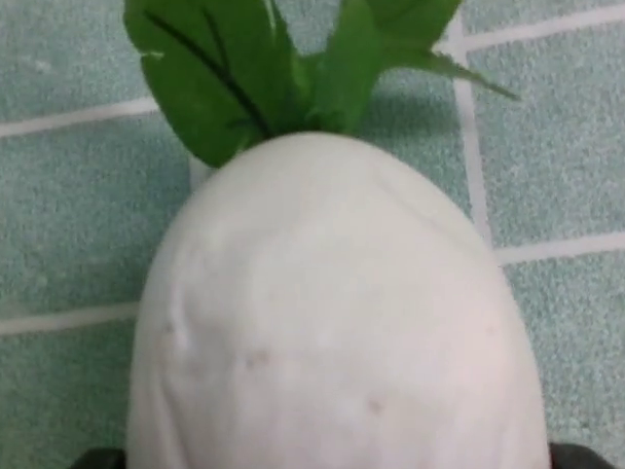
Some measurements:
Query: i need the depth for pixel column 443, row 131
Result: Pixel column 443, row 131 sits about 15.4 cm away.
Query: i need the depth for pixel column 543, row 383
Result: Pixel column 543, row 383 sits about 13.8 cm away.
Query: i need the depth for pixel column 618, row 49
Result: Pixel column 618, row 49 sits about 15.3 cm away.
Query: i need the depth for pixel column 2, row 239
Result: Pixel column 2, row 239 sits about 16.5 cm away.
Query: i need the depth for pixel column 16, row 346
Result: Pixel column 16, row 346 sits about 15.8 cm away.
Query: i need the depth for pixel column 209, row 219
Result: Pixel column 209, row 219 sits about 10.5 cm away.
